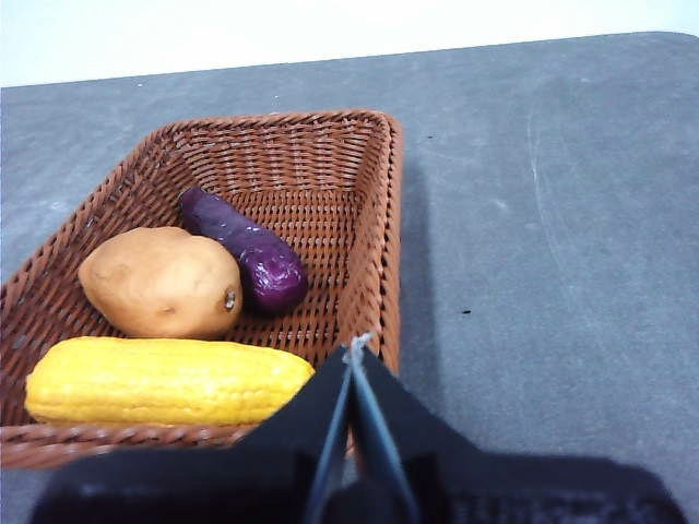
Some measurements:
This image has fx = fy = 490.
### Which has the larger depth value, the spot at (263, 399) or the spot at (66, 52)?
spot at (66, 52)

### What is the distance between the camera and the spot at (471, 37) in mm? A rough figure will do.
670

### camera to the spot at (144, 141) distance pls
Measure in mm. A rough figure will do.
360

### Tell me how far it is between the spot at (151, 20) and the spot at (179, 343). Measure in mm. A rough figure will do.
599

